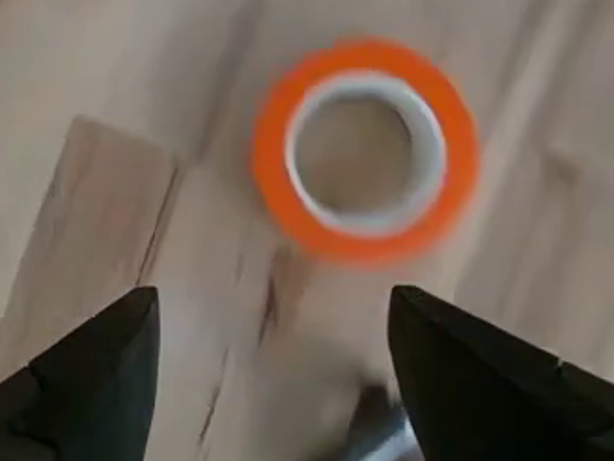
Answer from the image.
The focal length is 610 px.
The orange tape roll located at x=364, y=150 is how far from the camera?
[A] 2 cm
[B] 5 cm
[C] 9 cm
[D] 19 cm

[D] 19 cm

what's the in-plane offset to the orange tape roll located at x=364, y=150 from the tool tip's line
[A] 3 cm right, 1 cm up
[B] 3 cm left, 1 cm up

[A] 3 cm right, 1 cm up

